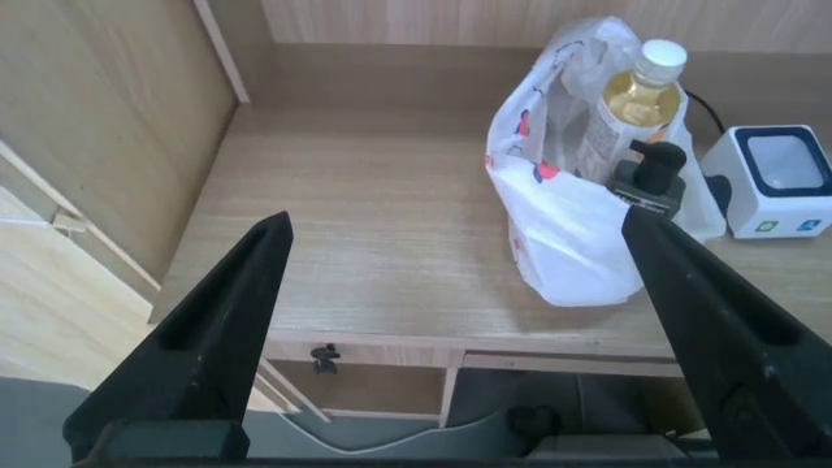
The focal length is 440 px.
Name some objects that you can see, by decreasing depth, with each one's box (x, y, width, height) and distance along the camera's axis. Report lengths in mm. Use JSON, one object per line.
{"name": "white electronic device", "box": [699, 125, 133, 114], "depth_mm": 446}
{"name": "clear plastic bottle", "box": [577, 39, 109, 144], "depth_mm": 390}
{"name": "white plastic bag", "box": [486, 17, 239, 290], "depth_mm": 377}

